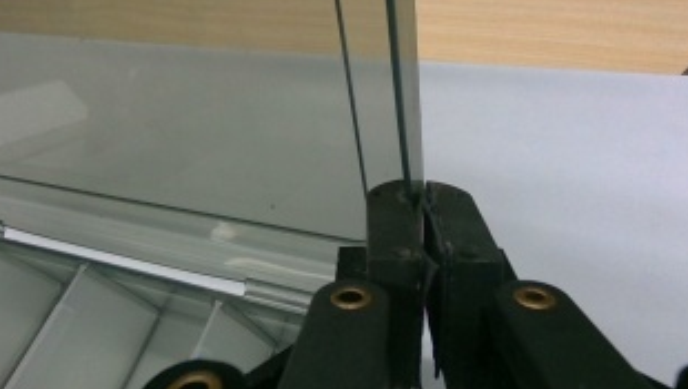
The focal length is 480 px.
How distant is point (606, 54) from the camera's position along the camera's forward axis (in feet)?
0.73

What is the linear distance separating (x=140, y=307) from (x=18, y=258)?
0.159 feet

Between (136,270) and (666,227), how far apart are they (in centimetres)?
16.5

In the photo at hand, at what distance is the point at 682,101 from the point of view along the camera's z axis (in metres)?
0.17

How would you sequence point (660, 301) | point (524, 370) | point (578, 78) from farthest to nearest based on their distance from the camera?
1. point (578, 78)
2. point (660, 301)
3. point (524, 370)

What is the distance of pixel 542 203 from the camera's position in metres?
0.17

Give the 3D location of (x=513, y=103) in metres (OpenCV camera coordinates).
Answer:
(0.069, -0.037, 0.192)

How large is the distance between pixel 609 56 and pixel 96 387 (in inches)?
9.82

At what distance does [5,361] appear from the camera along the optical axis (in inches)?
7.14

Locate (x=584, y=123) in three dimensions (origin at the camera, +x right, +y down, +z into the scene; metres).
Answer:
(0.092, -0.027, 0.179)

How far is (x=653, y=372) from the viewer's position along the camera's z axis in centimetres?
13.0

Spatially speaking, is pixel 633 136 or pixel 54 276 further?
pixel 54 276

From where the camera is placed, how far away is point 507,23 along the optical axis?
0.820 ft

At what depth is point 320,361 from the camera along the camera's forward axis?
0.06m

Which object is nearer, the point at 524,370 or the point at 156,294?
the point at 524,370

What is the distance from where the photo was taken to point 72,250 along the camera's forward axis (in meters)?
0.15

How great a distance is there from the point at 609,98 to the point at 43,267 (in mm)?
222

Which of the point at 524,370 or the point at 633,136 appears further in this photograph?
the point at 633,136

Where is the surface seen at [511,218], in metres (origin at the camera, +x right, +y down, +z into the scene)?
(0.059, 0.009, 0.166)

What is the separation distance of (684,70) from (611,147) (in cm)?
7.8

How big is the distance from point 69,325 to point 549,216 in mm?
155

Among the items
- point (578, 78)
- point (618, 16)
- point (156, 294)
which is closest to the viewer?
point (156, 294)

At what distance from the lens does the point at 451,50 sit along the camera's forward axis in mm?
250
